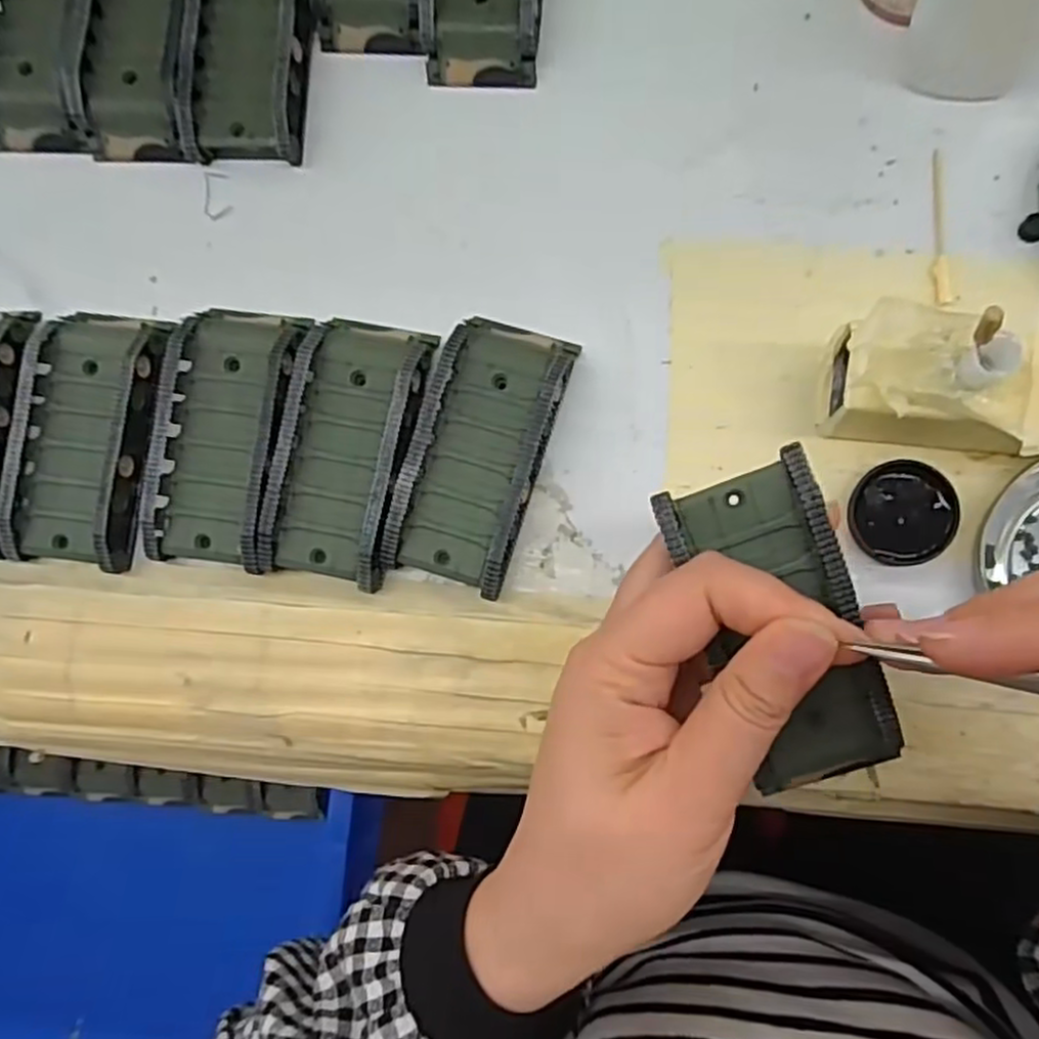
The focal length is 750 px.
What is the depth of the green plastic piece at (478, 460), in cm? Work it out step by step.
Edges: (515, 328), (435, 575)
Real size ~ 9.3 cm
Size in the image = sqrt((515 - 435)**2 + (575 - 328)**2) = 260 px
Depth = focal length * real size / size in the image = 750 * 9.3 / 260 = 26.8 cm
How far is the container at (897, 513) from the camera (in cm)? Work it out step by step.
Edges: (846, 514), (961, 514)
Real size ~ 4.0 cm
Size in the image = 961 - 846 = 115 px
Depth = focal length * real size / size in the image = 750 * 4.0 / 115 = 26.1 cm
